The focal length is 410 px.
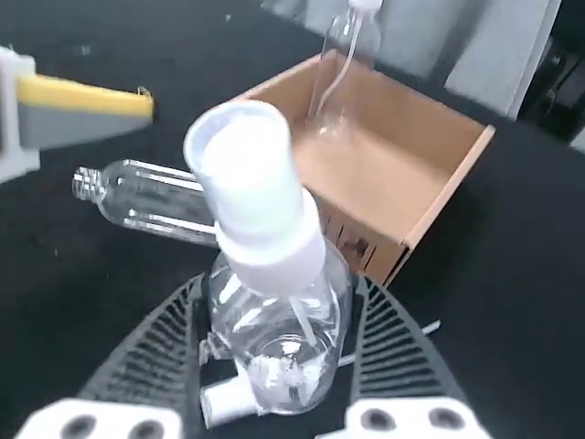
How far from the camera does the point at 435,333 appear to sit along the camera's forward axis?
0.808 feet

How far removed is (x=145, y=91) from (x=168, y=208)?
0.498ft

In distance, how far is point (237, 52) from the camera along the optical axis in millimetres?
415

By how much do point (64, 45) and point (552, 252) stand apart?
442 mm

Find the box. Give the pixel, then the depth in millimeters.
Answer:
(430, 210), 241 millimeters

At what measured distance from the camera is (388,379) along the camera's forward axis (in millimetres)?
86

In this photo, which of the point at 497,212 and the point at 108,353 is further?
the point at 497,212

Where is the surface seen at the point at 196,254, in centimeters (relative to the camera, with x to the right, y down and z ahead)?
(-5.6, 2.6, 25.8)

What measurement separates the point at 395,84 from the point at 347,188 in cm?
10.3

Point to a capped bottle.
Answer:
[265,229]

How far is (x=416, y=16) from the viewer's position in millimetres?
644

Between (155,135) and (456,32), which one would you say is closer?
(155,135)

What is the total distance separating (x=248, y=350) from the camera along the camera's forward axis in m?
0.115

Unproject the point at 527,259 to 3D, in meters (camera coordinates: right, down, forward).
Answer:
(0.170, 0.032, 0.295)

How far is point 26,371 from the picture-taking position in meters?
0.203

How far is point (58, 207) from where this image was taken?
0.267 meters

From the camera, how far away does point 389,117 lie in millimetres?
356

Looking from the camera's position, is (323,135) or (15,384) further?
(323,135)

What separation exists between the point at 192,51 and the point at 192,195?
0.215 meters
